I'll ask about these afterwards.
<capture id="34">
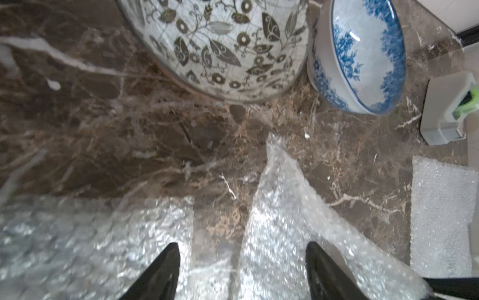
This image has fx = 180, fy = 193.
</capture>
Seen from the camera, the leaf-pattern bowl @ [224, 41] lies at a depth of 14.6 cm.
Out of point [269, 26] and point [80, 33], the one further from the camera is point [269, 26].
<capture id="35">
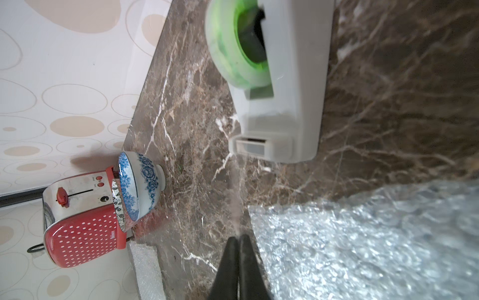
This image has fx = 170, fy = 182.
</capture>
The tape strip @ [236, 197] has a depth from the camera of 18.3 cm.
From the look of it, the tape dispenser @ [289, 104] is 9.4 cm from the camera.
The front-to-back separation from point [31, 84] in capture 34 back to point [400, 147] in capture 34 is 18.3 cm.
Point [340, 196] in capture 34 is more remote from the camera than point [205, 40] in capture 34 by 7.9 cm.
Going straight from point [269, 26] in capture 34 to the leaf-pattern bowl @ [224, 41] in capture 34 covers 3.8 cm.
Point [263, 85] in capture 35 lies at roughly 9.9 cm from the camera.
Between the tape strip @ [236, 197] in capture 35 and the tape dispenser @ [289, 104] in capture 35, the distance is 12.0 cm.
